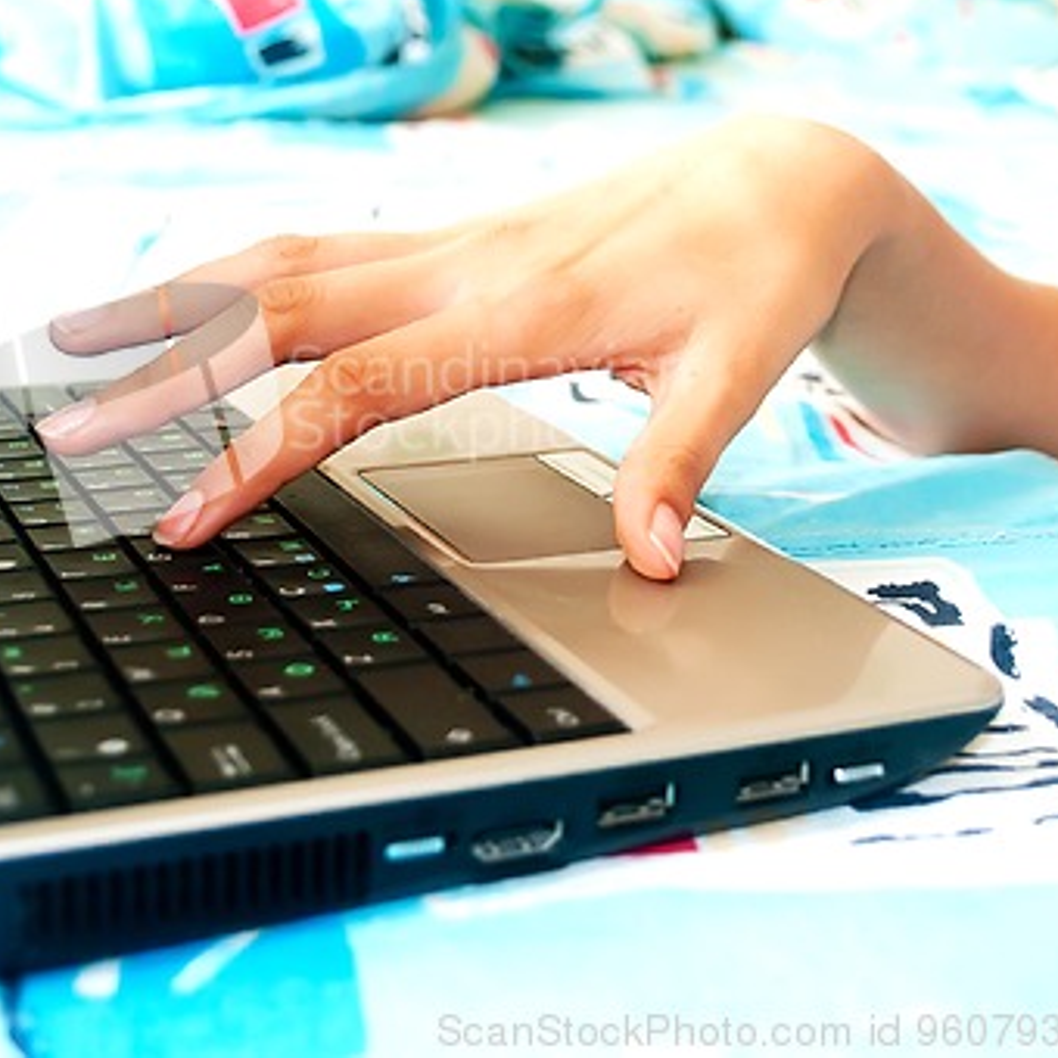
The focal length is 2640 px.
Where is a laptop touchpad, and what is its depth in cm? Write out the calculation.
Location: (499, 508)
Edge pixels: (365, 480), (611, 527)
Size in pixels = √((611 − 365)² + (527 − 480)²) = 250 px
True size ≈ 6.8 cm
Distance from the camera = focal length × true size / size in pixels = 2640 × 6.8 / 250 = 71.8 cm
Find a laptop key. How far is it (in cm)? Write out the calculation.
Location: (437, 711)
Edge pixels: (362, 676), (514, 745)
Size in pixels = √((514 − 362)² + (745 − 676)²) = 167 px
True size ≈ 3.6 cm
Distance from the camera = focal length × true size / size in pixels = 2640 × 3.6 / 167 = 56.9 cm
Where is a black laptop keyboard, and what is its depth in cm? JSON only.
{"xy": [154, 620], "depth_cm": 61.2}
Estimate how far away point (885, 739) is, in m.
0.591
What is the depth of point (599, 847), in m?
0.569
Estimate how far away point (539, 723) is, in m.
0.565
